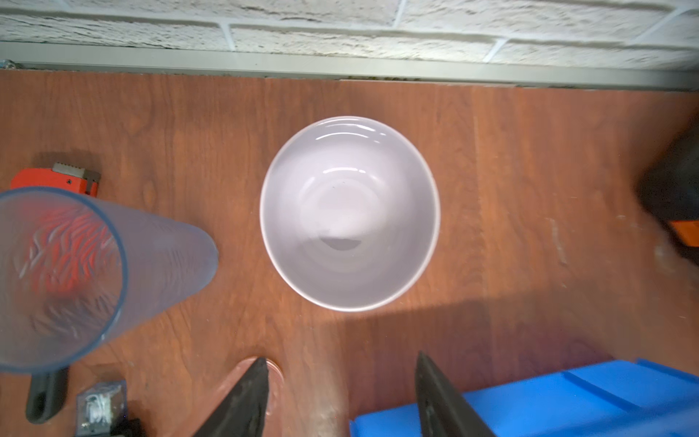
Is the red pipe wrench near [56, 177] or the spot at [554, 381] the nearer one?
red pipe wrench near [56, 177]
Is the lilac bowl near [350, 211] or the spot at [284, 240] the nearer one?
spot at [284, 240]
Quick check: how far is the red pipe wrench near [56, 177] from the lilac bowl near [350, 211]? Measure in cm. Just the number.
27.9
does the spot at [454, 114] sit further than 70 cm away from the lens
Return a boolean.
false
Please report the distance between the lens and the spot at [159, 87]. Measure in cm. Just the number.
26.4
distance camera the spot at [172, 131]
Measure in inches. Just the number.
10.3
